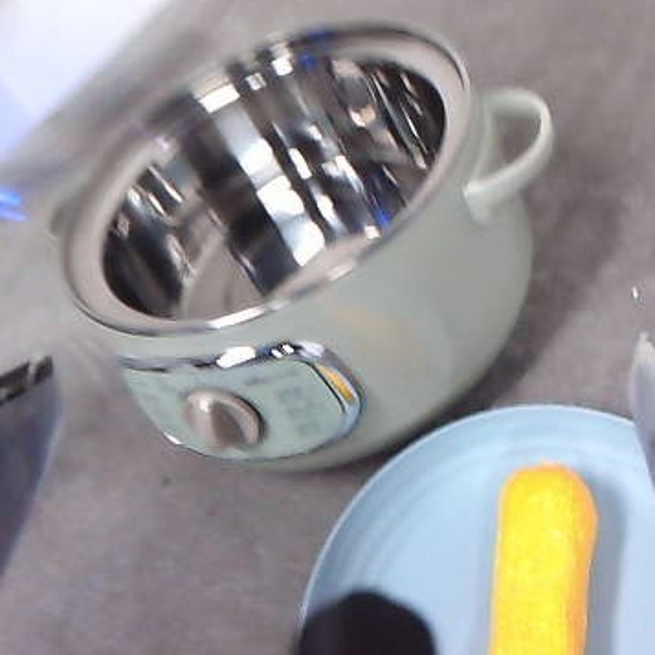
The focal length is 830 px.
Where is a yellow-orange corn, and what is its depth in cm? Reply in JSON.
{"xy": [547, 523], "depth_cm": 33.7}
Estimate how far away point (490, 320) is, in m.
0.412
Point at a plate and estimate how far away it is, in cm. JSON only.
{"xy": [413, 542], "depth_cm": 38.9}
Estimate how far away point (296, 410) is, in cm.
37.6
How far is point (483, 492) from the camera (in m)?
0.393
